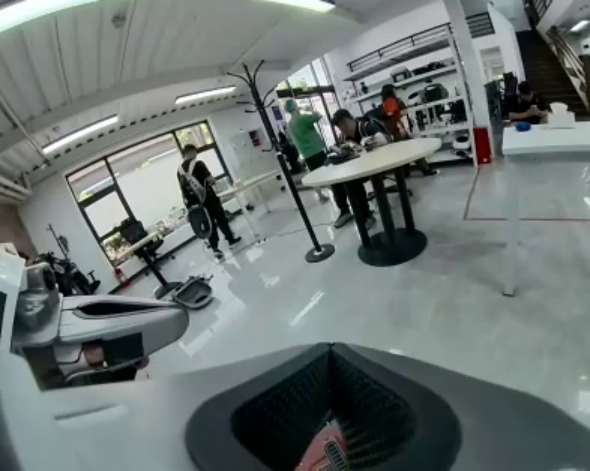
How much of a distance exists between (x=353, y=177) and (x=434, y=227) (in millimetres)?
985

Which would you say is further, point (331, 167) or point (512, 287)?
point (331, 167)

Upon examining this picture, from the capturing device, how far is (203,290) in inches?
87.83

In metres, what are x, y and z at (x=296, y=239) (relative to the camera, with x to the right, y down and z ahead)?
(0.015, 0.042, 2.558)

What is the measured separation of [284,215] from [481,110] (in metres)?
3.30

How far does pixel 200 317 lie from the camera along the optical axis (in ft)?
6.28

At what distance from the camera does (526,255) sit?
2.898 ft

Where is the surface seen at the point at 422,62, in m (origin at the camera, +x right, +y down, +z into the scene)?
(2.330, -3.438, 3.343)

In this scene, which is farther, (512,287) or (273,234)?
(273,234)

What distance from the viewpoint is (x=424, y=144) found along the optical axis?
1.14 metres

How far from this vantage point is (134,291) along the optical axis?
364.3cm

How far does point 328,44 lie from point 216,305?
171.54 inches

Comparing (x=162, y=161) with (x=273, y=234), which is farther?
(x=162, y=161)

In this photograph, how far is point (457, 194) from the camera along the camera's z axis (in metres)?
1.89

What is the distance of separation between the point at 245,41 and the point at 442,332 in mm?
3981

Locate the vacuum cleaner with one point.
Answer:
(323, 470)

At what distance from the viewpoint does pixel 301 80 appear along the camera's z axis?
223.13 inches

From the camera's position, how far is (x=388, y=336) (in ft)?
3.15
